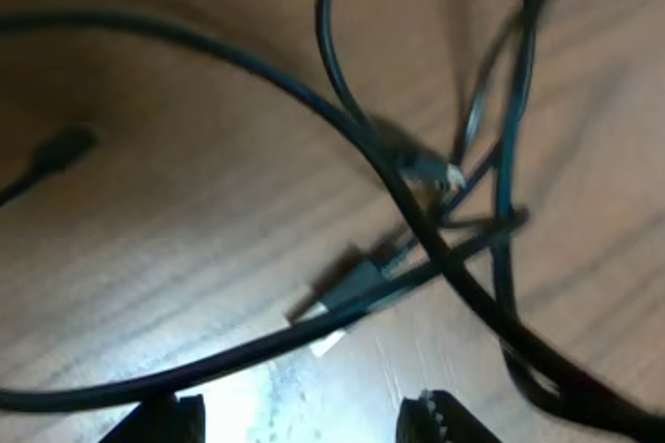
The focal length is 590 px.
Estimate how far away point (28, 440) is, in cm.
16.8
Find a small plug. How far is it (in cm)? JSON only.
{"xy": [57, 153], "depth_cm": 16.4}
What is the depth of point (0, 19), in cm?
15.6
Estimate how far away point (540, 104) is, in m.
0.21
